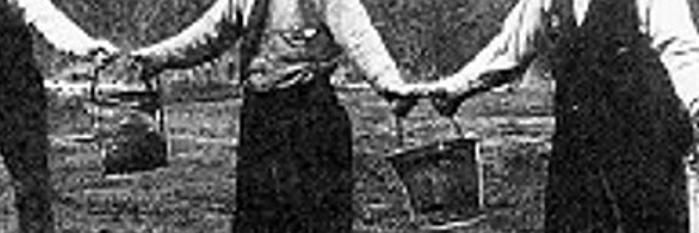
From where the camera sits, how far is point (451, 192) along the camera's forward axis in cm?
492

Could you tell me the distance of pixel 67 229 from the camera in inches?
319

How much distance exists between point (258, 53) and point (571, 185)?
1041mm

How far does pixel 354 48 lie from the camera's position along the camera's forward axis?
16.1 feet

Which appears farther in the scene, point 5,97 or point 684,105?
point 5,97

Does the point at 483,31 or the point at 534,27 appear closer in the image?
the point at 534,27

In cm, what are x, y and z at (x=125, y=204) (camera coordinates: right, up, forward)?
(-122, -48, 892)

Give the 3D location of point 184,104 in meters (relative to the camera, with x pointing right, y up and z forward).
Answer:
(-1.42, 0.11, 14.08)

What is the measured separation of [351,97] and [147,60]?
32.2ft

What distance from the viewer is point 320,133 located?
4.92 meters

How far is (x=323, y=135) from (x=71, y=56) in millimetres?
1082

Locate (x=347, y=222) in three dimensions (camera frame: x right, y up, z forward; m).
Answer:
(0.00, -0.33, 5.00)

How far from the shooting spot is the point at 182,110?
1374 centimetres

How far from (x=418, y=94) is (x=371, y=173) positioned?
212 inches

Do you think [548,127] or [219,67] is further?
[219,67]

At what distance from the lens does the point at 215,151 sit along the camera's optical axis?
11437 millimetres

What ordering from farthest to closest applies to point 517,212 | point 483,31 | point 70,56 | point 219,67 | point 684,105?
point 219,67, point 483,31, point 517,212, point 70,56, point 684,105

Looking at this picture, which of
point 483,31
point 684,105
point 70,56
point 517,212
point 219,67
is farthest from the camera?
point 219,67

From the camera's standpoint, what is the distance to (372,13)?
13493 millimetres

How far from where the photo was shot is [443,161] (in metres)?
4.91

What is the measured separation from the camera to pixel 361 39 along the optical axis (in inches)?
192

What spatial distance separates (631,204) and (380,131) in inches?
325

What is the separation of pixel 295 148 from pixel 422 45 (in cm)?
688
